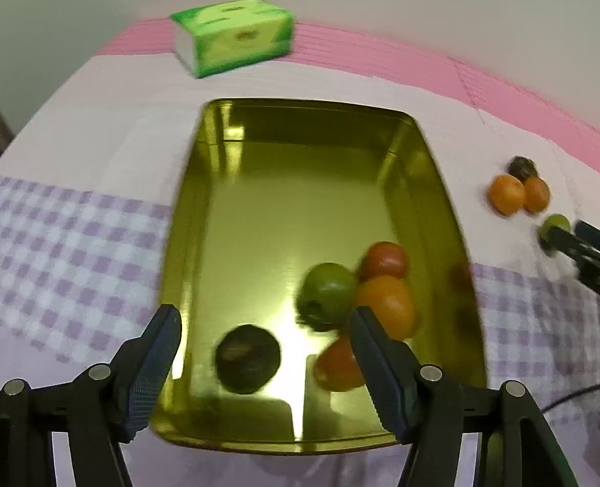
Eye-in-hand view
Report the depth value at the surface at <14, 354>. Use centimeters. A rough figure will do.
15 centimeters

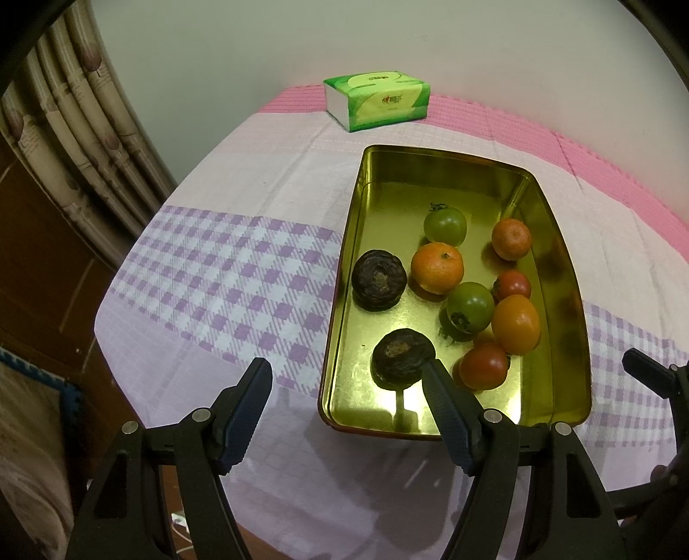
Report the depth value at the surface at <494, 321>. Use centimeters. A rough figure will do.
15 centimeters

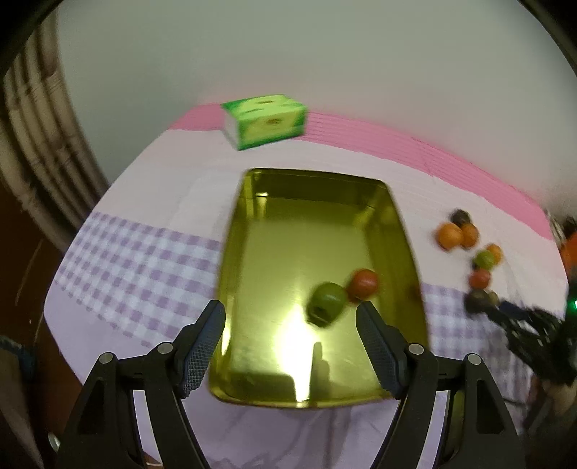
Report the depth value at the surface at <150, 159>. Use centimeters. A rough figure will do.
33 centimeters

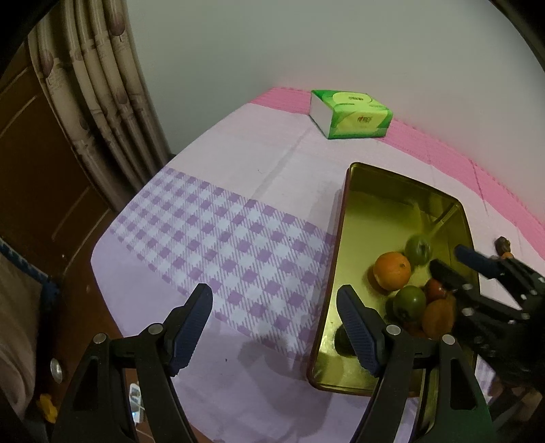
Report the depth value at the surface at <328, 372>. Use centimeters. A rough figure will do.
15 centimeters

